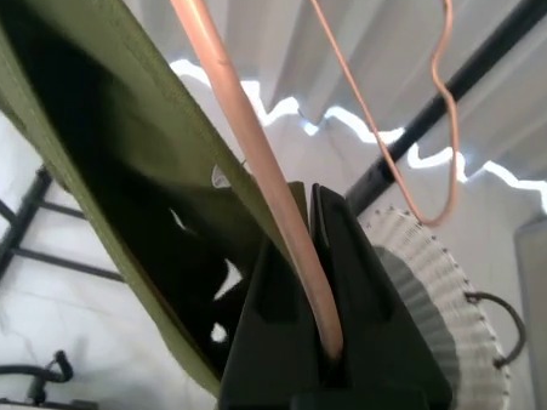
camera range to the surface at (411, 252) ... 0.883 meters
the surface at (312, 175)/the surface at (34, 362) closer to camera ... the surface at (34, 362)
further back: the surface at (21, 394) or the surface at (309, 129) ... the surface at (309, 129)
lens-to-surface at (70, 375) distance ... 0.954 meters
depth of the surface at (118, 358) ... 0.997 meters
